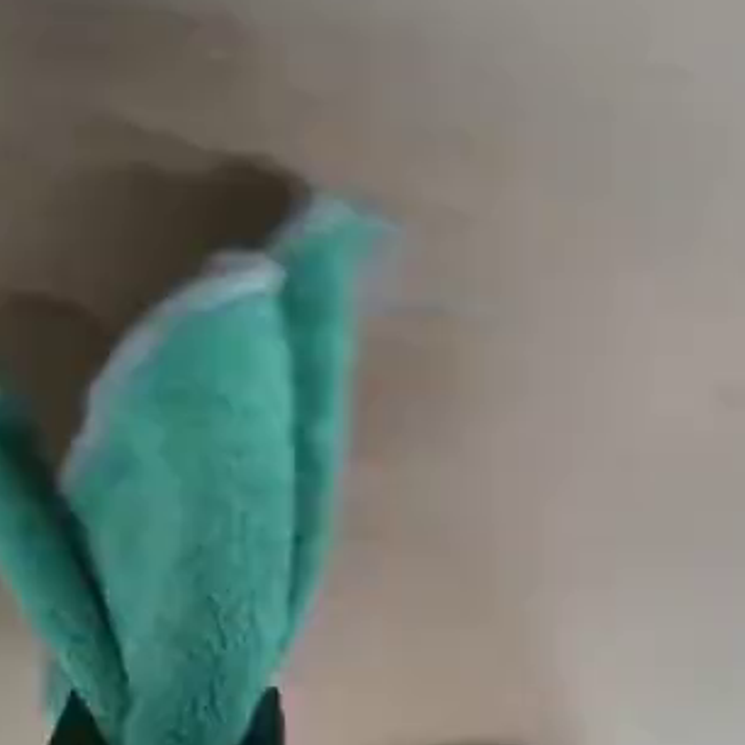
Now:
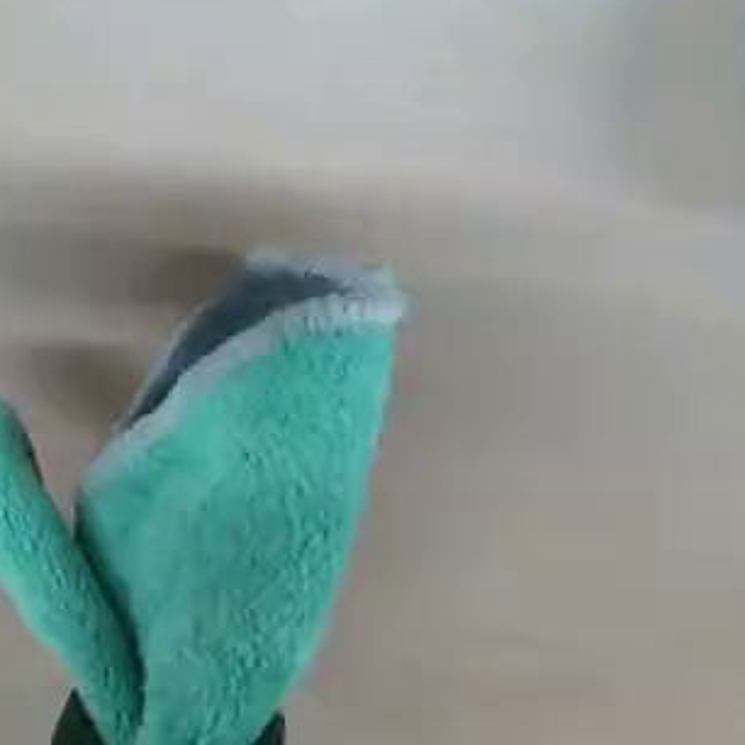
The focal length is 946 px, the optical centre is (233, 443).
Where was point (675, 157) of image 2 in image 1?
out of view
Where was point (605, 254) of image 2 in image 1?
out of view
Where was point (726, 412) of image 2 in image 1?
out of view
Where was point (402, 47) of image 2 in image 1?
out of view
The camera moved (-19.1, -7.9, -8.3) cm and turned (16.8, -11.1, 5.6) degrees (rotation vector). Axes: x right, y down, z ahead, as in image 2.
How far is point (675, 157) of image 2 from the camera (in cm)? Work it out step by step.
Same point in image 1: out of view, so can't triangulate
Depth ~ 25.5 cm
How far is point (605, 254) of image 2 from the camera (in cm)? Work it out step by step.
Same point in image 1: out of view, so can't triangulate
Depth ~ 26.4 cm
